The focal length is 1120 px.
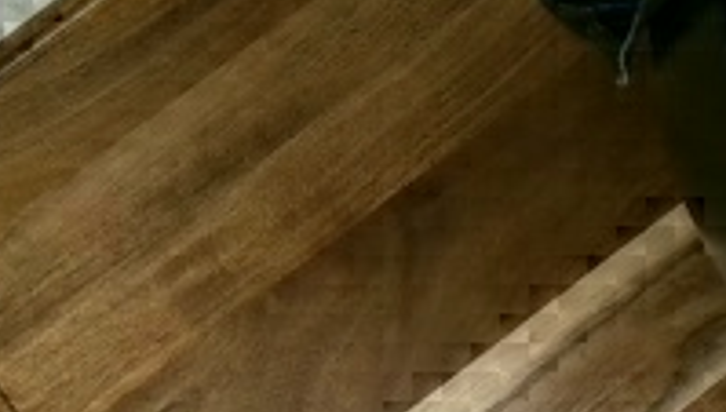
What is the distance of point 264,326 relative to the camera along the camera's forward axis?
1.487 feet

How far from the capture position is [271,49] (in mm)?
478

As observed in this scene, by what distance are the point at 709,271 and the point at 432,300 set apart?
0.111 m

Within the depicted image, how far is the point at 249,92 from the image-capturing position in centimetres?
47.4

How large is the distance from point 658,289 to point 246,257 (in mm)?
166

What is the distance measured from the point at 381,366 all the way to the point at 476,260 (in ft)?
0.187

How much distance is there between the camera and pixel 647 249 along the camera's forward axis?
443mm

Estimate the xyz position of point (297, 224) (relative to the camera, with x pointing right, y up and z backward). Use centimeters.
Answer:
(-2.7, -0.8, -46.0)

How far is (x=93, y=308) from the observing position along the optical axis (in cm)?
46.3

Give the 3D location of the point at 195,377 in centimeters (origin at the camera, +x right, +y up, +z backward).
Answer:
(-6.7, -6.9, -45.3)

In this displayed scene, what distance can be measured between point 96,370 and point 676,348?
0.760ft

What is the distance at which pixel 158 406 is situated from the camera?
45.2 cm

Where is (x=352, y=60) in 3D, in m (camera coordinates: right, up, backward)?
(-0.004, 0.060, -0.472)

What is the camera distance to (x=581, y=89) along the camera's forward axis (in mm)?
459

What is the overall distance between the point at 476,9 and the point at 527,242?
3.96 inches

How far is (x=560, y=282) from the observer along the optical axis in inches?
17.47

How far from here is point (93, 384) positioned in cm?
45.7

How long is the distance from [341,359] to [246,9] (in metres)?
0.153
